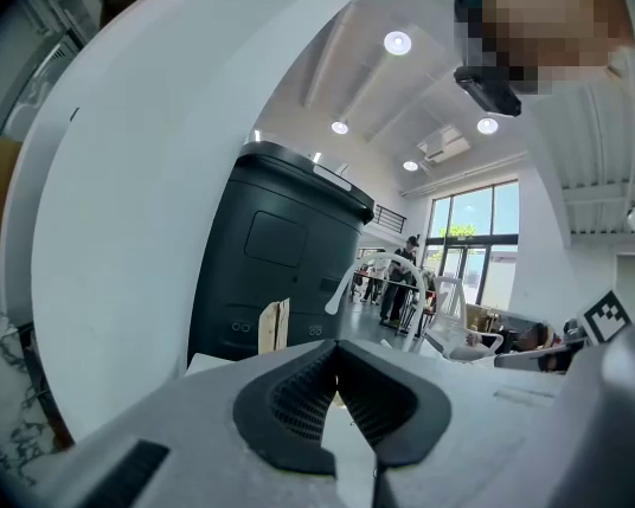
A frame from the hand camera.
How much distance separates the camera from the dark bin at (x=274, y=264)? A rough figure will do. -> 0.5 metres.
How far away does the spot at pixel (x=427, y=317) sit from the point where this was shot? A rough figure will do. -> 2.5 metres.
Estimate how far from the lens the spot at pixel (x=478, y=114) is. A rough figure will do. -> 2.7 metres.
Could you check if the spot at pixel (x=427, y=193) is closer to the camera than 10 metres? True or false? -> True.
From this vantage point, how far off is the spot at pixel (x=235, y=294)? A rough figure will do. -> 0.4 metres.
